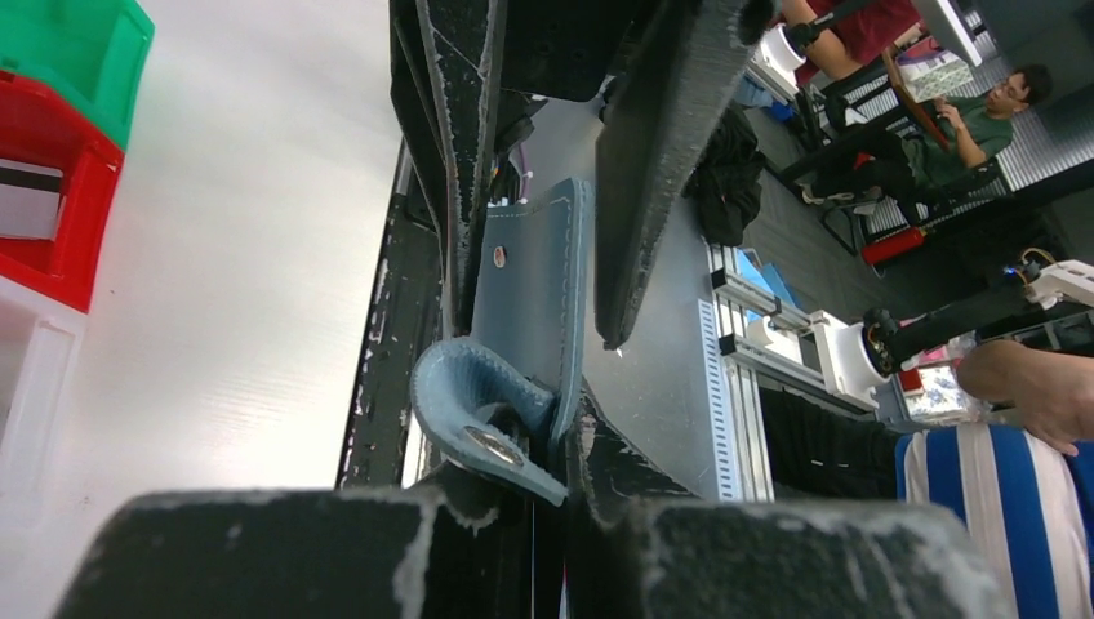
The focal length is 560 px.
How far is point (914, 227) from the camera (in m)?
3.76
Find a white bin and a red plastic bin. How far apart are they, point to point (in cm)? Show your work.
White bin: at (43, 323), depth ≈ 30.9 cm
Red plastic bin: at (50, 138), depth ≈ 35.1 cm
Gap in the image plane ≈ 12.1 cm
Depth gap = 35.1 - 30.9 = 4.2 cm
Total distance = √(gap in the image plane² + depth gap²) = √(12.1² + 4.2²) = 12.8 cm
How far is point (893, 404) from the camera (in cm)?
317.0
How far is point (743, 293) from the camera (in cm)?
87.5
